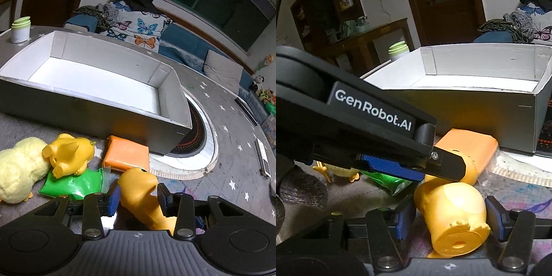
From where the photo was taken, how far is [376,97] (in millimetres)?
79

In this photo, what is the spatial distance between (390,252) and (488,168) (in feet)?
0.549

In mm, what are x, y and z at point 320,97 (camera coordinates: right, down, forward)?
(-33, -14, 69)

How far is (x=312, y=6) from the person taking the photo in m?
3.297

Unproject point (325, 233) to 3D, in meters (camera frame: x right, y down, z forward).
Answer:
(-0.039, 0.039, 0.079)

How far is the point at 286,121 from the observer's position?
0.076 m

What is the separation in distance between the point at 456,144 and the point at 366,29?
2.649 metres

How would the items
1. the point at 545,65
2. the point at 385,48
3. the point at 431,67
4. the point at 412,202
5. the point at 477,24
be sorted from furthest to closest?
the point at 385,48
the point at 477,24
the point at 431,67
the point at 545,65
the point at 412,202

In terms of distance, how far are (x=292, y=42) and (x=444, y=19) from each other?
3.336 m

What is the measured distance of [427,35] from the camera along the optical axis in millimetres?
2406

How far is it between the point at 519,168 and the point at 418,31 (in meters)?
2.527

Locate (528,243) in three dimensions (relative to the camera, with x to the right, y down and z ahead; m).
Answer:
(0.038, 0.037, 0.059)

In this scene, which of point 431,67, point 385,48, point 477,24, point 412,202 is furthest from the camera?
point 385,48

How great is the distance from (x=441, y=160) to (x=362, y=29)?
2702 mm

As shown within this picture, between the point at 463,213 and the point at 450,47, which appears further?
the point at 450,47

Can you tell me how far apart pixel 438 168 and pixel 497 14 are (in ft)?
6.957

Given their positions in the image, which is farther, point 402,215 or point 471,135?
point 471,135

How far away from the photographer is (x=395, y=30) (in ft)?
7.377

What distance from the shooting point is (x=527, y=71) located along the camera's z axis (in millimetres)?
316

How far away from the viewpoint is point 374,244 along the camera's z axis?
0.222 ft

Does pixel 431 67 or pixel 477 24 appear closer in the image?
pixel 431 67

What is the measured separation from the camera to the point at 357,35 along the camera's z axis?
2051mm

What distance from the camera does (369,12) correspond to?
2.572 meters
